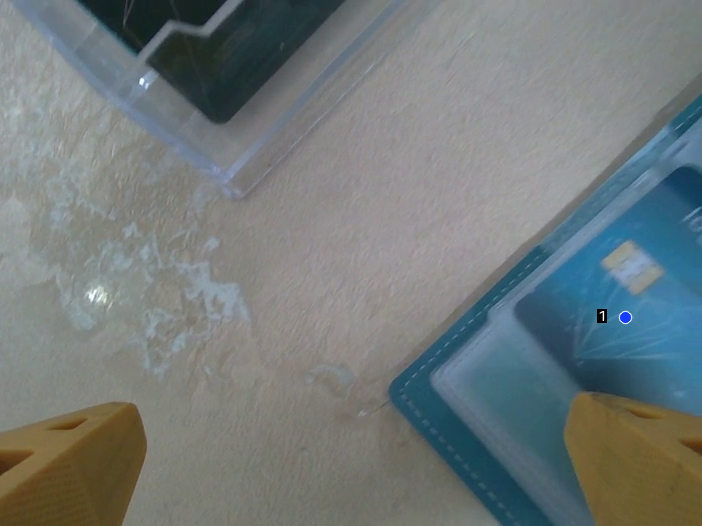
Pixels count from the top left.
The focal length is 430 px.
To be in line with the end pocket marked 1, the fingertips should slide 0.066 metres to the right.
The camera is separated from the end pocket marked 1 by 0.102 metres.
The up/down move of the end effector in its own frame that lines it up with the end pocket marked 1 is 0.015 metres up.
